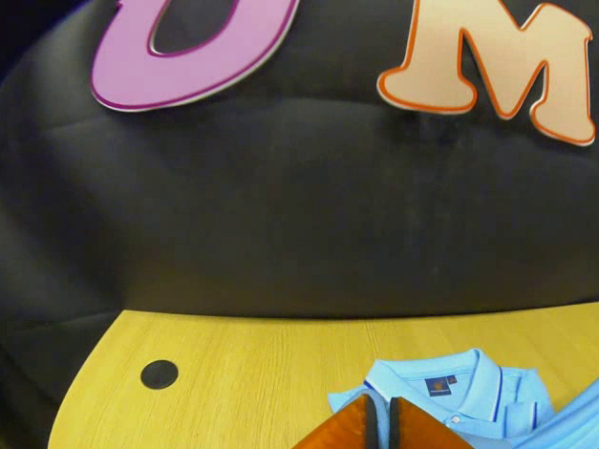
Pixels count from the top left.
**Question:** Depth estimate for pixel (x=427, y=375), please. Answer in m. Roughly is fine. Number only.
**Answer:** 0.30

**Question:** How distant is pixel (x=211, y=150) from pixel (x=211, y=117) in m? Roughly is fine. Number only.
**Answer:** 0.04

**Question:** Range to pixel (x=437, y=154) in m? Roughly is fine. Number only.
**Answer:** 0.30

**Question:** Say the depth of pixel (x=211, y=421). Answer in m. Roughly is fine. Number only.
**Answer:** 0.26

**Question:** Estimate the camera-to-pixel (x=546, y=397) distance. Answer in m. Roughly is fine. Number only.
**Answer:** 0.21

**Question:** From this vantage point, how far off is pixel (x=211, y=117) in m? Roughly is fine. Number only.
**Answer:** 0.30

